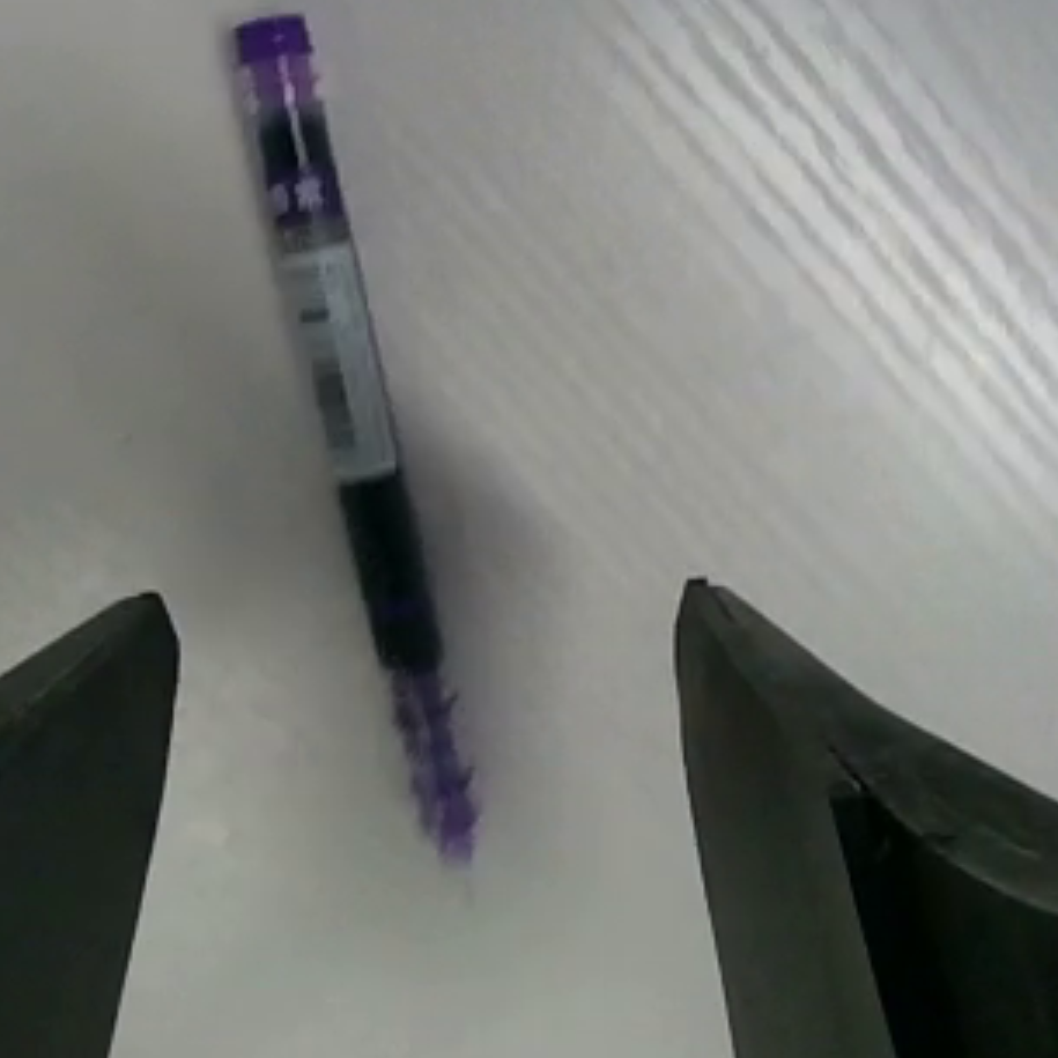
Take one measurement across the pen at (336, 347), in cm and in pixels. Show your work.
Physical size ≈ 11.8 cm
Edges: (263, 17), (449, 857)
Size in the image = √((449 - 263)² + (857 - 17)²) = 860 px
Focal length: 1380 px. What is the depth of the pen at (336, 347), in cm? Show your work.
Depth = focal length · physical size / size in the image = 1380 · 11.8 / 860 = 18.9 cm
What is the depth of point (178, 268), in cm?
17.9
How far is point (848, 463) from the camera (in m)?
0.190
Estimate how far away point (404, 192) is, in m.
0.178
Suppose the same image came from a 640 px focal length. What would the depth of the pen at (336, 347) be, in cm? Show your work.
Depth = focal length · physical size / size in the image = 640 · 11.8 / 860 = 8.8 cm
